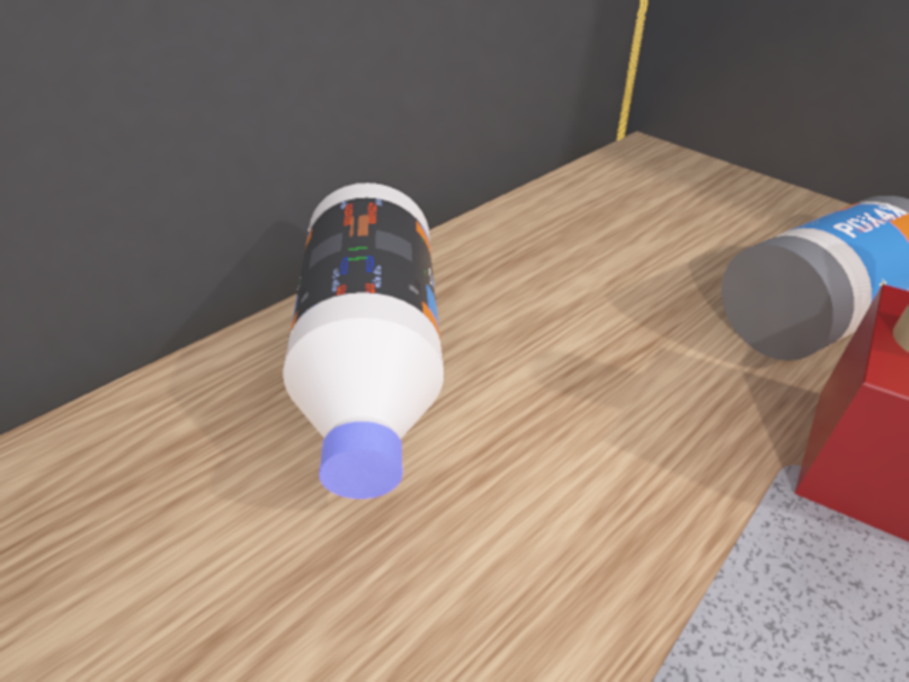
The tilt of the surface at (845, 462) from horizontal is 90 degrees.
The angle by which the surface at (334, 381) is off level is 40 degrees.
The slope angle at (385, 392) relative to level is 46 degrees.
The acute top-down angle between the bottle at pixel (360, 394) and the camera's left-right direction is 85 degrees.
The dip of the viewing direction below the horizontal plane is 42 degrees.
